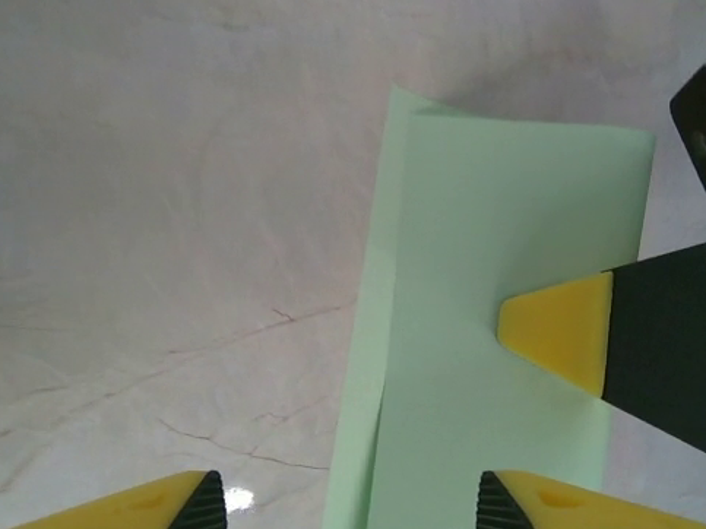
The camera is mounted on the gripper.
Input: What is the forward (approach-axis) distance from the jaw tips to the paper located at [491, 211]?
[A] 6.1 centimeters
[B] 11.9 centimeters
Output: B
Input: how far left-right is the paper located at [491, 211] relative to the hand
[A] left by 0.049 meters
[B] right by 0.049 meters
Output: B
